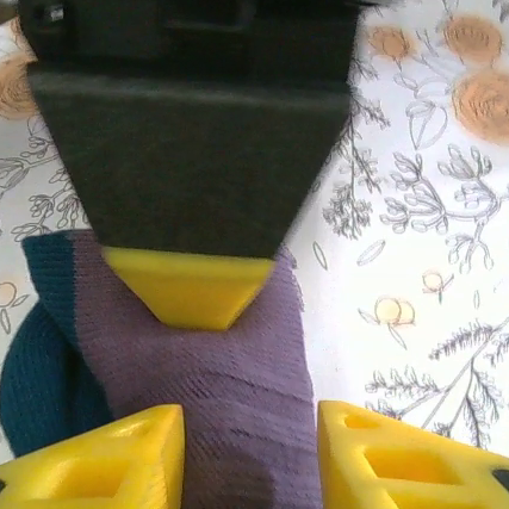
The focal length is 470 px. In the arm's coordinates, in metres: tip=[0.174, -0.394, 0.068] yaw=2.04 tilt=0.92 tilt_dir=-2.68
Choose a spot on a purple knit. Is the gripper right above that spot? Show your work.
Purple knit: at (239, 380)
Spot straight below the gripper: (247, 430)
Offset right in the picture ~ -0.002 m
Offset up in the picture ~ 0.011 m
Picture right, in the arm's axes = (cos(yaw), sin(yaw)) = (cos(2.04), sin(2.04)) = (-0.452, 0.892)
Picture up, in the arm's axes = (-sin(yaw), cos(yaw)) = (-0.892, -0.452)
Move = offset right * picture right + offset up * picture up = -0.002 * (-0.452, 0.892) + 0.011 * (-0.892, -0.452) = (-0.009, -0.007) m
Target = tip + move = (0.174, -0.394) + (-0.009, -0.007) = (0.165, -0.401) m
Length of the move = sqrt((-0.009)**2 + (-0.007)**2) = 0.011 m
Lined up (within 0.02 m)? 0.011 < 0.02, so yes
